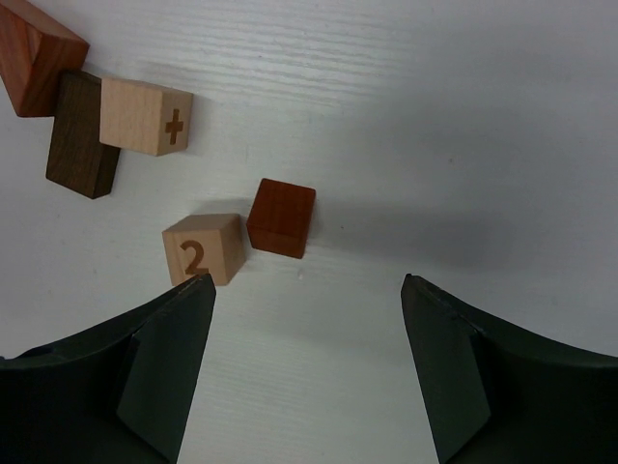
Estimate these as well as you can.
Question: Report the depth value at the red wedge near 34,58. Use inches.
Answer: 6.6

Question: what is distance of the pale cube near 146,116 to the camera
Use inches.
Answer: 6.6

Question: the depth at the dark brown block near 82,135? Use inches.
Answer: 7.5

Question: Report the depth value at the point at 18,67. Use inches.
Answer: 6.7

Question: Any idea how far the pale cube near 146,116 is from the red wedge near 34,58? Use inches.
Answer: 2.2

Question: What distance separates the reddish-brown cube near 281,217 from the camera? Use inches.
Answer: 7.5

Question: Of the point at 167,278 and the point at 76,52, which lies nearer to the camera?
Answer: point at 76,52

